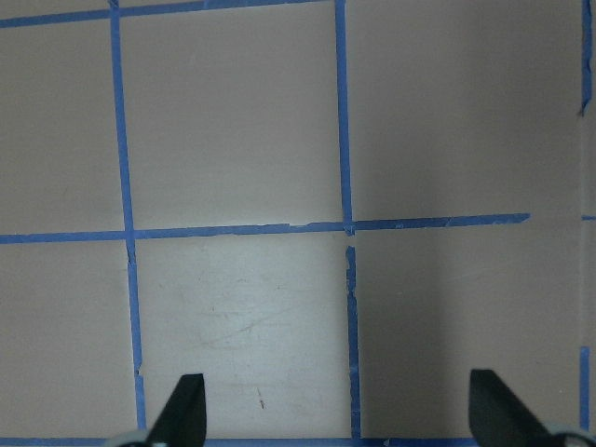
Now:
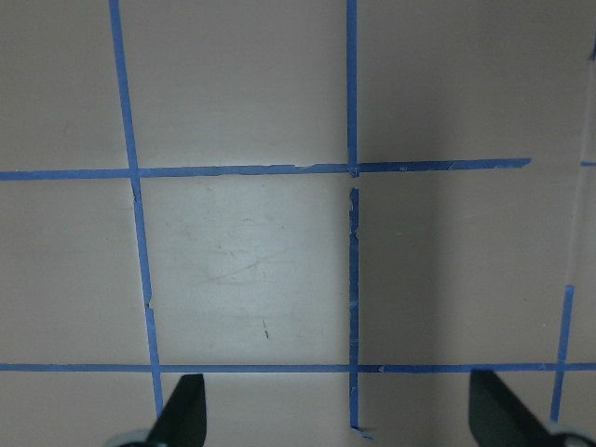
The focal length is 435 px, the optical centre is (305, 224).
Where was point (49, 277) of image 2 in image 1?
[39, 343]
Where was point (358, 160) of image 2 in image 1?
[354, 218]
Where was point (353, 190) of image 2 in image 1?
[349, 248]
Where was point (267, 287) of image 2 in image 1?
[262, 351]
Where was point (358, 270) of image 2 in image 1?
[357, 333]
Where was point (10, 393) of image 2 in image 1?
out of view
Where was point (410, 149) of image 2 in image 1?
[405, 206]
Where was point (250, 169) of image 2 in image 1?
[244, 228]
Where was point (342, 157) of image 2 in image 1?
[337, 216]
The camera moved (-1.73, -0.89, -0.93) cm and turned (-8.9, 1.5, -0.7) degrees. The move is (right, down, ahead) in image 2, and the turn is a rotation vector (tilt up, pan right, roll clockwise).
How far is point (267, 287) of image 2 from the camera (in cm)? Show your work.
Match in image 1: (262, 351)
Lens distortion: small
Corrected for the turn = (262, 351) rotated by (8.9, -1.5, 0.7) degrees = (251, 280)
Shift in x = 251 - 267 = -16 px
Pixels from centre = 251 - 305 = -54 px
Depth = (focal length · move right - pixels from centre · move ahead) / shift = (435 · (-1.73) - (-54) · (-0.93)) / (-16) = (-752.55 - 50.22) / (-16) = -802.77 / (-16) = 50.2 cm
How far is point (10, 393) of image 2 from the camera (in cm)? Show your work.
Match in image 1: out of view, so can't triangulate
Estimated depth ≈ 55.1 cm
